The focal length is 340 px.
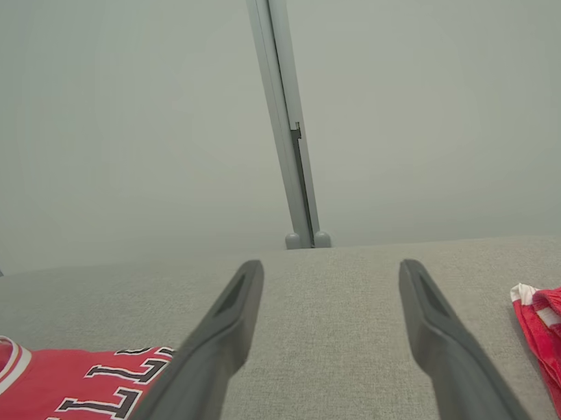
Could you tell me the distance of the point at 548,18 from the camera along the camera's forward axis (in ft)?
1.810

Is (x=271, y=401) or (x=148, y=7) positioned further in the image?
(x=148, y=7)

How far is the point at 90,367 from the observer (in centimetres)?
30.1

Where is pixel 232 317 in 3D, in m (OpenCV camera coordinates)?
(-0.012, 0.026, 0.083)

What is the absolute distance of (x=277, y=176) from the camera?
808 mm

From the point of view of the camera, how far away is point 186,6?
2.349 feet

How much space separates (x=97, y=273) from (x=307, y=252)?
13.48 inches

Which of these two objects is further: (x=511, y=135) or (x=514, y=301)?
(x=511, y=135)

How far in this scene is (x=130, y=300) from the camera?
0.453 m

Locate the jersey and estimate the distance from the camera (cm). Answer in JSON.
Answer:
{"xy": [25, 403], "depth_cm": 27.4}

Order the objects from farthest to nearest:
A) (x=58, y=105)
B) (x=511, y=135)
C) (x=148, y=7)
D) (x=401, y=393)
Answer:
1. (x=58, y=105)
2. (x=148, y=7)
3. (x=511, y=135)
4. (x=401, y=393)

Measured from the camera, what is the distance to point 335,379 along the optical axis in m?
0.269

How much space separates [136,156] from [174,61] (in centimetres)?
24.5

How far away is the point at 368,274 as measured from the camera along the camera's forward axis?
408 mm

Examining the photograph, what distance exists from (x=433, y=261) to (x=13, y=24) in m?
0.984

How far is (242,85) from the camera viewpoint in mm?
748

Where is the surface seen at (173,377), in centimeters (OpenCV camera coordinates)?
(-2.1, 3.3, 6.7)

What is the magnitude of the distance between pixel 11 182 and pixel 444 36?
43.56 inches
